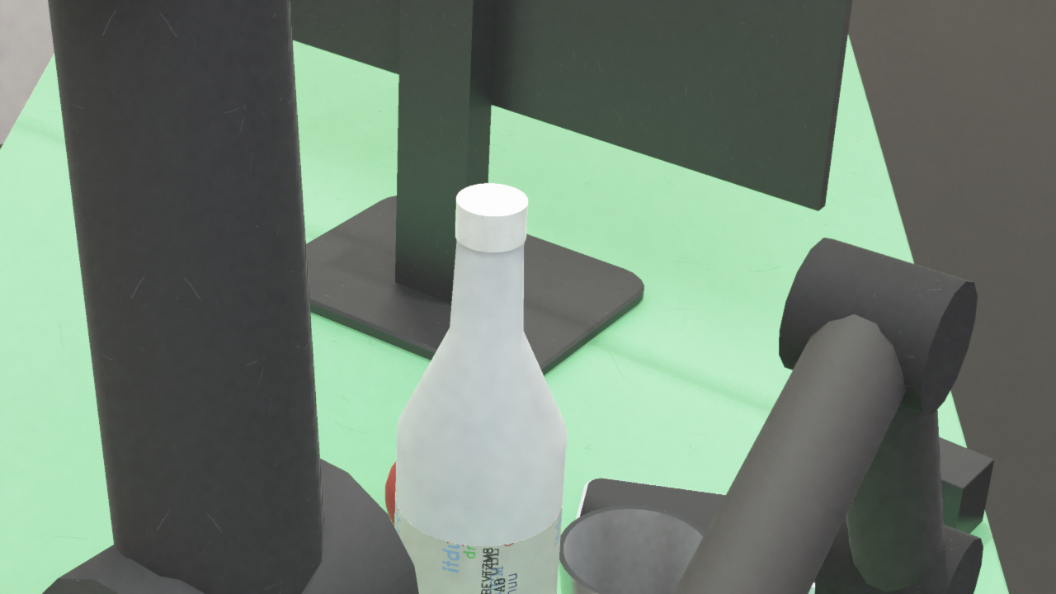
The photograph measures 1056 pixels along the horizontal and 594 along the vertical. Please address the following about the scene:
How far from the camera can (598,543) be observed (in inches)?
41.12

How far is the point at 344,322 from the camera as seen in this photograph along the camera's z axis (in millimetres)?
1362

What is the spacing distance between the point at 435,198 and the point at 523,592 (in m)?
0.46

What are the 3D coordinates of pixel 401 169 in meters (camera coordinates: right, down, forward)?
(-0.082, -0.083, 1.356)

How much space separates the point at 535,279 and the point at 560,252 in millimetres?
43

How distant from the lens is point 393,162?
1579mm

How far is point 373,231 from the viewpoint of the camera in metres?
1.46

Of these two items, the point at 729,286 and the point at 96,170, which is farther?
the point at 729,286

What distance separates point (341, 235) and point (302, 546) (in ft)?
2.34

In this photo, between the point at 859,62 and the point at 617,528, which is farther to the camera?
the point at 859,62

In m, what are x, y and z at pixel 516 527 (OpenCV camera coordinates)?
(-0.005, 0.101, 0.914)

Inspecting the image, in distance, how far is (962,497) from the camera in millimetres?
1163

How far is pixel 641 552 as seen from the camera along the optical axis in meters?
1.05

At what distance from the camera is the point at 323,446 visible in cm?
124.3

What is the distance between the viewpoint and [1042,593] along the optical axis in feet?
8.53

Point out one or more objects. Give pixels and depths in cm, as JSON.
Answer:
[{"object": "bottle", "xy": [483, 426], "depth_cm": 89.4}]

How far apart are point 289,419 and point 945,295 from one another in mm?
245
